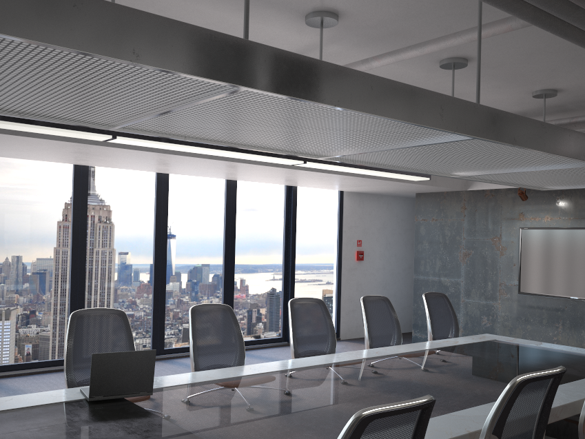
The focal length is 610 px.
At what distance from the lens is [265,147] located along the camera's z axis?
13.8ft

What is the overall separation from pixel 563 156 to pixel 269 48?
2.50 meters

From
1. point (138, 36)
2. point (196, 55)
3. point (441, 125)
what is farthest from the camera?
point (441, 125)

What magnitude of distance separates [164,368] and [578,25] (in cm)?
625

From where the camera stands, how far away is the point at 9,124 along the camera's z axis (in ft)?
14.1

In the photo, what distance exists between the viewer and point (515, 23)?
4067mm

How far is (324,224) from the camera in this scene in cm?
1030

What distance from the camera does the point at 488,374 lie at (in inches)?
176

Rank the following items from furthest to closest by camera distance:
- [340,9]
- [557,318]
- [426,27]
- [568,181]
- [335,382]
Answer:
[557,318]
[568,181]
[426,27]
[340,9]
[335,382]

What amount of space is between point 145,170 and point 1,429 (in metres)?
5.32

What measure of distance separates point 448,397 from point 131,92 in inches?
101

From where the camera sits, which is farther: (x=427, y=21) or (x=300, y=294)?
(x=300, y=294)

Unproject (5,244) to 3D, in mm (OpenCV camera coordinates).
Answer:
(-3368, 299, 7078)

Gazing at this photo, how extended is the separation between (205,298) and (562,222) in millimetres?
5097

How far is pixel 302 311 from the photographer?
5.45 meters

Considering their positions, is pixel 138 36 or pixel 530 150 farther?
pixel 530 150

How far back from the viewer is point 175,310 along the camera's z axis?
335 inches

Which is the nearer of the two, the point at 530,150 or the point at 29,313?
the point at 530,150

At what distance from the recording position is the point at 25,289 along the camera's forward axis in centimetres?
721

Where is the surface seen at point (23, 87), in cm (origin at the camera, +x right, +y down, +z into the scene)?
(-116, -57, 262)

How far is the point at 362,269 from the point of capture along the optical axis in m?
10.8

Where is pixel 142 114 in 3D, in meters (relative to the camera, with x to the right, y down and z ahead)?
(-0.78, -0.54, 3.16)

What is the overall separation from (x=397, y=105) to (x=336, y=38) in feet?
7.28
